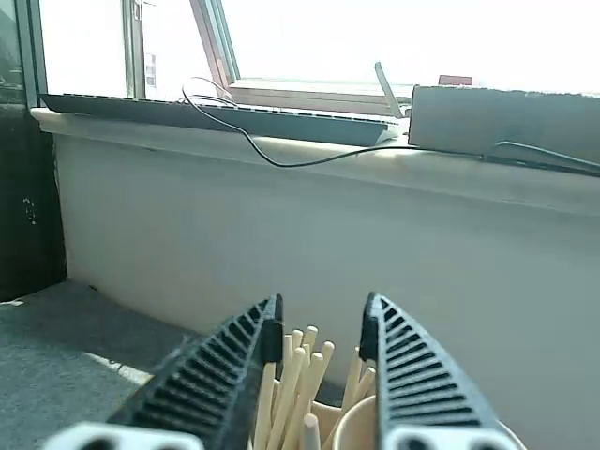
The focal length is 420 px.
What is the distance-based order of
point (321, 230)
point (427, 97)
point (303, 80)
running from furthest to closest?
point (303, 80), point (321, 230), point (427, 97)

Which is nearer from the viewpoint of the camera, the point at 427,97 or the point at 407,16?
the point at 427,97

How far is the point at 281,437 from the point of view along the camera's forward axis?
235 millimetres

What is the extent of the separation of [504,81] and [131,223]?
2.098ft

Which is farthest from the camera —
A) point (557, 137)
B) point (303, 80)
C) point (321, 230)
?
point (303, 80)

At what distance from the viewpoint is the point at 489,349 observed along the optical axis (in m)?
0.403

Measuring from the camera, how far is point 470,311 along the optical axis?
1.322 ft

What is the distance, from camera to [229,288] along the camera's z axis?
21.54 inches

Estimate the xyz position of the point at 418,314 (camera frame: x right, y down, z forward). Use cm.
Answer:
(10.9, 9.0, 42.9)

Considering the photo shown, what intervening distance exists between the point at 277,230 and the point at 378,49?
0.459 metres

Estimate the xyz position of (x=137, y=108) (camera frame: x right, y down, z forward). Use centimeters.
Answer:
(-19.8, -13.4, 48.3)

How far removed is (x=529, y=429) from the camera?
404mm

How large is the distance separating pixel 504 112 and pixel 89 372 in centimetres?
50.2

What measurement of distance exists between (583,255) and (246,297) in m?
0.366

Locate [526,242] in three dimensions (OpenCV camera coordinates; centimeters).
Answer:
(18.4, 1.4, 36.3)

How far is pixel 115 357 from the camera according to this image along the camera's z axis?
1.690ft

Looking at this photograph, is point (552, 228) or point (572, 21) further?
point (572, 21)

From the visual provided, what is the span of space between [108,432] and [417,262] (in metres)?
0.372

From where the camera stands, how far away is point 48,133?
626 mm

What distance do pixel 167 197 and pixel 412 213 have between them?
1.072 ft

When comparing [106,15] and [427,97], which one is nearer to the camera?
[427,97]

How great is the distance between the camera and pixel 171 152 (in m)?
0.533

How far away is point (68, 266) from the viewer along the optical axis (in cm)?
70.8
